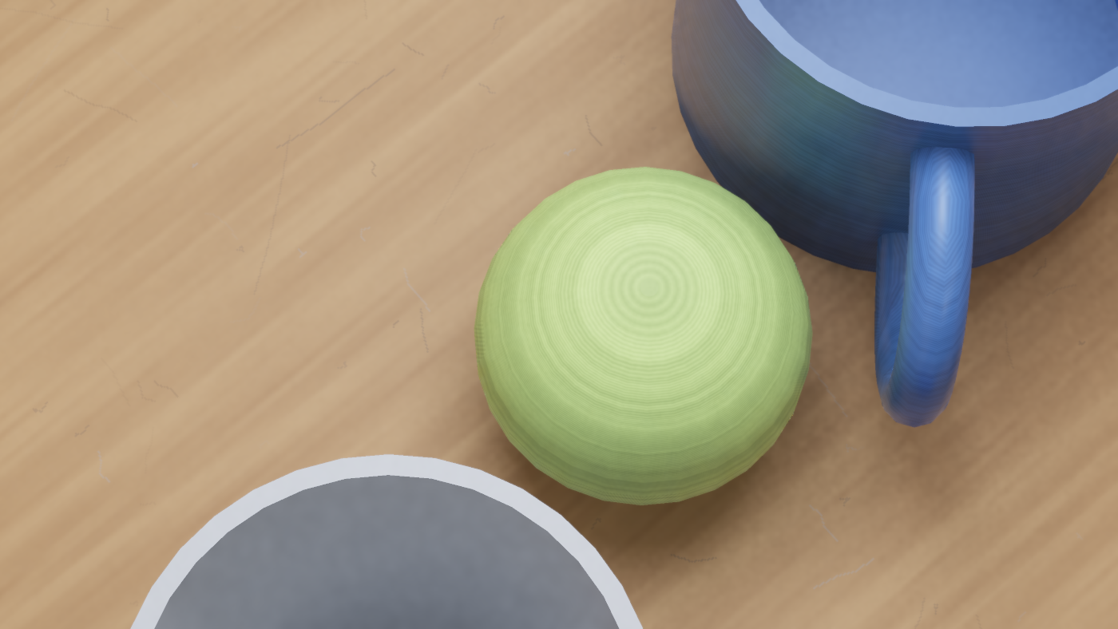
(1) Distance of the mug at <890, 148> from camera < 31 centimeters?
Solution: nope
(2) From the viewpoint of this shot, is the point at <541, 603> under 30 centimeters away?
Solution: nope
(3) What's the distance between the ball at <643, 336> and the mug at <890, 148>? I need it in centimeters. Tell me briefly.
Solution: They're about 4.7 centimeters apart.
(4) I want to know how far the ball at <643, 336> is from the camera. I need it in centimeters. Tell me briefly.
Solution: I'd say 43.9 centimeters.
